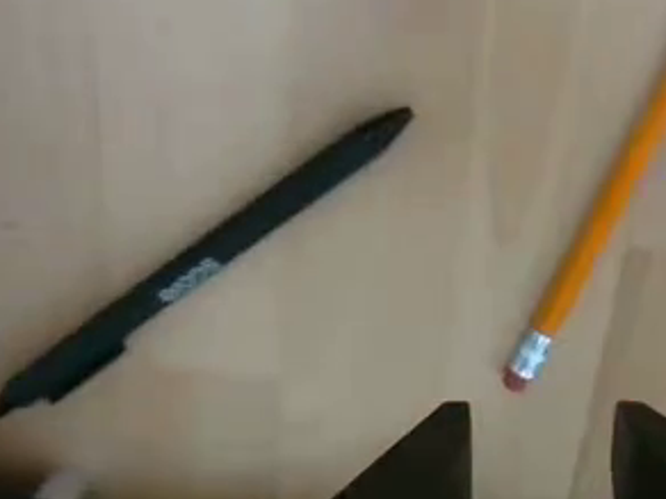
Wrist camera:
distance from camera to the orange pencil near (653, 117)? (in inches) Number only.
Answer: 7.2
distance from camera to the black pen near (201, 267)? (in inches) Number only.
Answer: 7.9
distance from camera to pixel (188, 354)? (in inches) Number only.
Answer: 8.5
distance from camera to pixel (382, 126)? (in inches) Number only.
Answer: 7.3
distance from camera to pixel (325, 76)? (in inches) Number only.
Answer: 7.4
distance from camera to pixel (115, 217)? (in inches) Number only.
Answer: 8.1
